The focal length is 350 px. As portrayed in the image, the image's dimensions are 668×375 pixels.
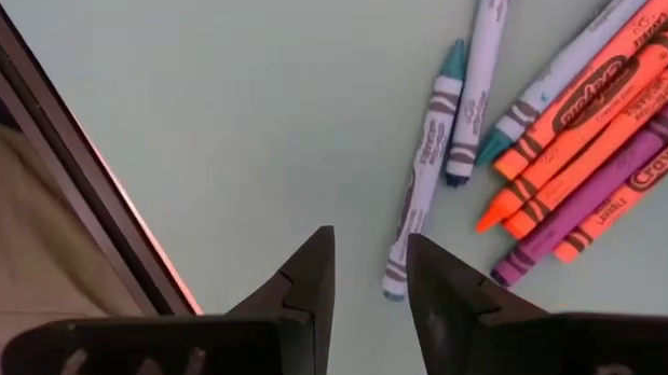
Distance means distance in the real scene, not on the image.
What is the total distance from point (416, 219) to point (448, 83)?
49 mm

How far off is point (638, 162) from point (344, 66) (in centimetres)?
10.6

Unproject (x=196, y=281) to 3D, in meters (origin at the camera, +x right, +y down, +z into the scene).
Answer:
(-0.059, 0.040, 0.150)

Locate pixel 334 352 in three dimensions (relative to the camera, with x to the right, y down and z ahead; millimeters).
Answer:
(0, 73, 154)

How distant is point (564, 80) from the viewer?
0.11 m

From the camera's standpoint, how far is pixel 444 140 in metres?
0.12

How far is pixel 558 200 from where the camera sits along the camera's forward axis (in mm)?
122

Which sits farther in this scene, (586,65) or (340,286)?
(340,286)

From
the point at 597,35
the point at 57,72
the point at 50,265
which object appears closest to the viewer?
the point at 597,35

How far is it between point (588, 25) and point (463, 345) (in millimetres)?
113

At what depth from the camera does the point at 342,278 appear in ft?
0.47

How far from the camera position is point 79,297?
158mm

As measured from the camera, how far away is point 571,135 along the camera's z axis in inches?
4.58

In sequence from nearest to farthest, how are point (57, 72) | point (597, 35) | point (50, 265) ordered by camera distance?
point (597, 35) → point (57, 72) → point (50, 265)

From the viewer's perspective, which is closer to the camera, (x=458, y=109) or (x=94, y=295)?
(x=458, y=109)

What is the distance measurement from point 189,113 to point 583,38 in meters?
0.14

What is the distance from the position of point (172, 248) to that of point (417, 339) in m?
0.11

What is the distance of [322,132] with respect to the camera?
130 mm

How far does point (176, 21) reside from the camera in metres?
0.12

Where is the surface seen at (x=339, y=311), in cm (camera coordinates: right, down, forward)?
(0.2, 5.3, 14.9)

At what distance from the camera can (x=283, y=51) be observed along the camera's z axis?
0.406 feet

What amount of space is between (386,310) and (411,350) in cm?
2.2
